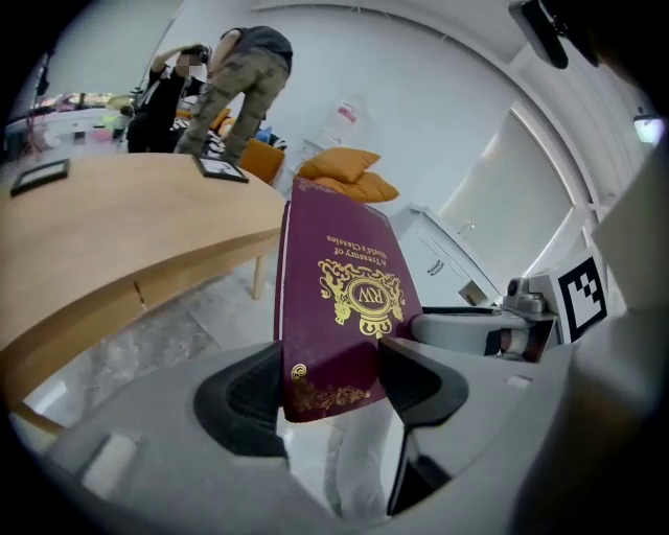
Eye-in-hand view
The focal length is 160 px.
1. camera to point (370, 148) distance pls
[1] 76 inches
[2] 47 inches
2
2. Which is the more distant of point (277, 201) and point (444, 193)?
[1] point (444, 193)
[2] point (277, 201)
1
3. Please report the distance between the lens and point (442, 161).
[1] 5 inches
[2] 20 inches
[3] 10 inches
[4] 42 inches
4
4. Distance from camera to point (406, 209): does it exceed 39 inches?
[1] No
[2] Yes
2
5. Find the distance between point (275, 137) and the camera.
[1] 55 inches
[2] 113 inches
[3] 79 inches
1
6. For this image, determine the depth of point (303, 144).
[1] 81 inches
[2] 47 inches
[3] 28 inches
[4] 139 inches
2
